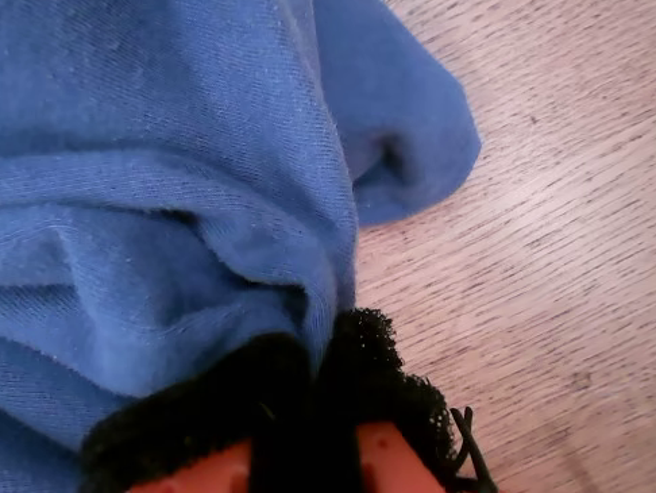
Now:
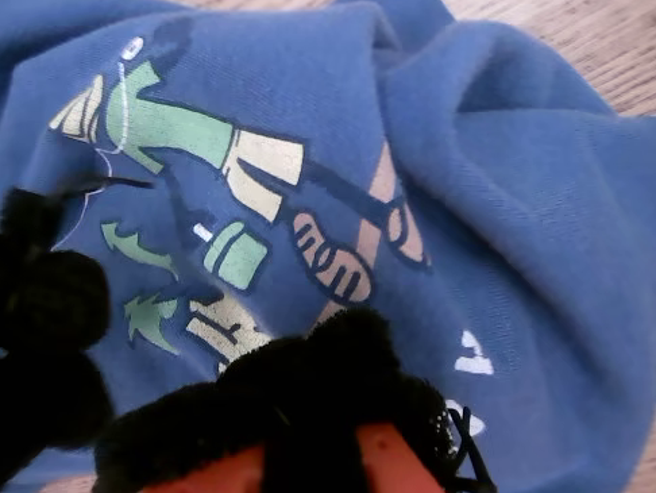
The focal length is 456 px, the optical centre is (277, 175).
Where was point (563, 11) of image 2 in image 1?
out of view
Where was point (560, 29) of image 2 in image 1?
out of view
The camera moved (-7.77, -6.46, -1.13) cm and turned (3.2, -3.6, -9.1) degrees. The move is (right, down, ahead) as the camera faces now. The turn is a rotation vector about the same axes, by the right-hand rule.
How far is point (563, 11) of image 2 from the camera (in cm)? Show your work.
Match in image 1: out of view, so can't triangulate
Depth by eye: about 16.7 cm
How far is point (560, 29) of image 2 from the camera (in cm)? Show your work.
Match in image 1: out of view, so can't triangulate
Depth by eye: about 16.8 cm
